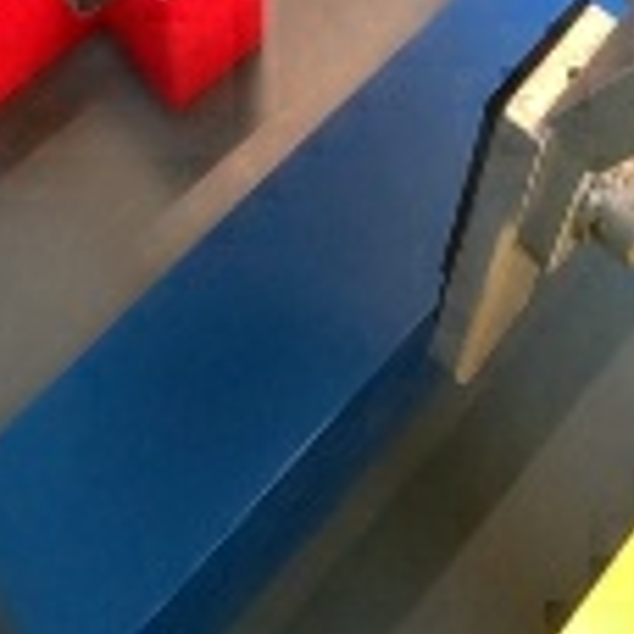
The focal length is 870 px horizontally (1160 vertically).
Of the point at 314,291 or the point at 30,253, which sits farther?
the point at 30,253

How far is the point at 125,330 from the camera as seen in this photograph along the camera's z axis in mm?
155

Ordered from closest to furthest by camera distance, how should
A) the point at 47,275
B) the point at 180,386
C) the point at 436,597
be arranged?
the point at 180,386 → the point at 436,597 → the point at 47,275

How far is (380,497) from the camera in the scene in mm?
185

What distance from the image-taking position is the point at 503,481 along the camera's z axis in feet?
0.615

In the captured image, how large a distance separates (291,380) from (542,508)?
0.064m

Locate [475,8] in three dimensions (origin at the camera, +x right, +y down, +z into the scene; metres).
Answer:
(0.033, -0.050, 0.190)

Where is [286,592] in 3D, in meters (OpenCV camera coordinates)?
(-0.006, 0.041, 0.176)

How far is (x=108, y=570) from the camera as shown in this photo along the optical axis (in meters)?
0.138

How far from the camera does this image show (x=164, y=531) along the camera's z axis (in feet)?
0.461

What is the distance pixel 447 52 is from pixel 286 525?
0.081 m

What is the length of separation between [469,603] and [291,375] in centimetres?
5.4

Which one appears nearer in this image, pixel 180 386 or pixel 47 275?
pixel 180 386

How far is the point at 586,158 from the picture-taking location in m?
0.113

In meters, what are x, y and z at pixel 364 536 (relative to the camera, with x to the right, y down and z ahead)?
(0.009, 0.034, 0.181)

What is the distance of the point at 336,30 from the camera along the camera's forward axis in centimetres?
23.6

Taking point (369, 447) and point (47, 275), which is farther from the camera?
point (47, 275)

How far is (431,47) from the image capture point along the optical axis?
18.5cm

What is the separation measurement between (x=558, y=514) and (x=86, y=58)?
0.145m

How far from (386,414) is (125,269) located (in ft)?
0.228

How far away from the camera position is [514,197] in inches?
4.75

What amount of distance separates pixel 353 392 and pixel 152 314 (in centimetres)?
3.7

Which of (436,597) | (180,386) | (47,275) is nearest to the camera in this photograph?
(180,386)
